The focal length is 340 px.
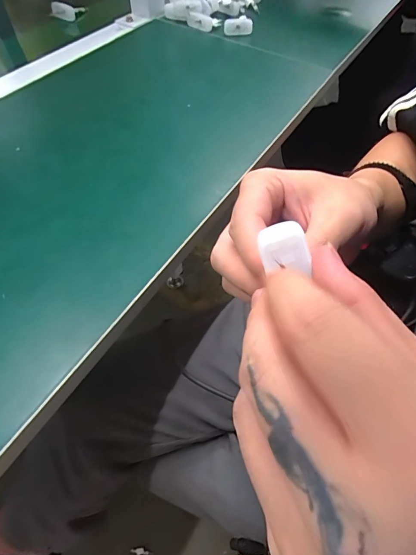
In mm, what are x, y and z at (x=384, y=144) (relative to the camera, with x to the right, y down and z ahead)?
(184, -138, 356)

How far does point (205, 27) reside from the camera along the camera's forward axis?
511 millimetres

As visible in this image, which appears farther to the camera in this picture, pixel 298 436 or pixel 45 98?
pixel 45 98

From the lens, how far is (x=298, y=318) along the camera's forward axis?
0.091m

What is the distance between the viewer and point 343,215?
7.07 inches

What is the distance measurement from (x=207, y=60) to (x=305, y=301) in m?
0.493

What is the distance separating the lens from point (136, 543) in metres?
0.741

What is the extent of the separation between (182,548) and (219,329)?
636 millimetres

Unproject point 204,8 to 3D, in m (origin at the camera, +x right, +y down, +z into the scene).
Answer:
(-0.004, -0.408, 0.526)

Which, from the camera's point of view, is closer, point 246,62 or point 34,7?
point 246,62

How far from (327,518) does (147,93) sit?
460 mm

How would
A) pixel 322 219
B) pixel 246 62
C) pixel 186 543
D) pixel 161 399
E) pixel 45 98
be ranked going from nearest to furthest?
pixel 322 219
pixel 161 399
pixel 45 98
pixel 246 62
pixel 186 543

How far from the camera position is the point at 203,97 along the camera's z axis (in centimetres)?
42.3

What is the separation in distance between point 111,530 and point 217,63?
0.920 metres

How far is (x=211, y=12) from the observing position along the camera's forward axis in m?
0.542

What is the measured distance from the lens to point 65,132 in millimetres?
367

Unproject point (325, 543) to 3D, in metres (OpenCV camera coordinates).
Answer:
(0.024, 0.055, 0.070)

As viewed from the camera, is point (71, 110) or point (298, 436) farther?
point (71, 110)

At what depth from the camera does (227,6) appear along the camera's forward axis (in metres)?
0.545

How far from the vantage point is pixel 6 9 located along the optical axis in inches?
30.45

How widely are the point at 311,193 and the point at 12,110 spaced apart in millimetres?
358

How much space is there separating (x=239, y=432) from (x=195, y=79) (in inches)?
17.99

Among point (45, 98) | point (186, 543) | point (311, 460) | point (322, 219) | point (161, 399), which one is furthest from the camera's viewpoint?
point (186, 543)
